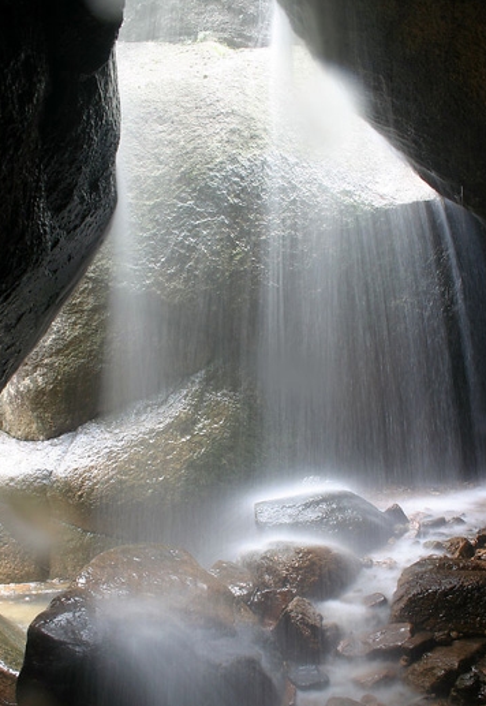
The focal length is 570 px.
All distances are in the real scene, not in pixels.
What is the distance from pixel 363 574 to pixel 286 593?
0.99m

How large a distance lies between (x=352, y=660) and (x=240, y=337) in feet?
14.9

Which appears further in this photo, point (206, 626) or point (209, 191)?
point (209, 191)

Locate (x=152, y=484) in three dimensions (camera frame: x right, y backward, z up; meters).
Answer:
(-1.03, -6.38, -1.49)

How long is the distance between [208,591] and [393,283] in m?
5.53

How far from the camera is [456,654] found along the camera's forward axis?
10.9ft

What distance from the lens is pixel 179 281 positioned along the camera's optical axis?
7604mm

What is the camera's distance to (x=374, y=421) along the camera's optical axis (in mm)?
7944

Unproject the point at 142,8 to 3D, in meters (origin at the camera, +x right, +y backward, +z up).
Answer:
(-2.24, -12.92, 7.68)

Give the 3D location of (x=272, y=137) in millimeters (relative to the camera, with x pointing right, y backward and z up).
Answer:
(438, -8580, 3220)

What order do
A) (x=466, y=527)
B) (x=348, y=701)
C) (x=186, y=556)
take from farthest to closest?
1. (x=466, y=527)
2. (x=186, y=556)
3. (x=348, y=701)

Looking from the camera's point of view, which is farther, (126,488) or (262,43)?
(262,43)

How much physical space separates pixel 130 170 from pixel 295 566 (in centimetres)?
614

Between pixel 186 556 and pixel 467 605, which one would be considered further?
pixel 186 556

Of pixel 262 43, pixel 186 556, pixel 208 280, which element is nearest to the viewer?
pixel 186 556

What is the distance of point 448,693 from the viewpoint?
3.12m

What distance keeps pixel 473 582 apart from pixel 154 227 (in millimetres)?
5944

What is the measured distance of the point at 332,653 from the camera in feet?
12.6

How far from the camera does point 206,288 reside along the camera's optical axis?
7.59m

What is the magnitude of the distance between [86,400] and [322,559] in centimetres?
373

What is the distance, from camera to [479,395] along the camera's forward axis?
844cm

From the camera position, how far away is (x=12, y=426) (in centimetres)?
726

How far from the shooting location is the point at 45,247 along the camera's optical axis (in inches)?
117
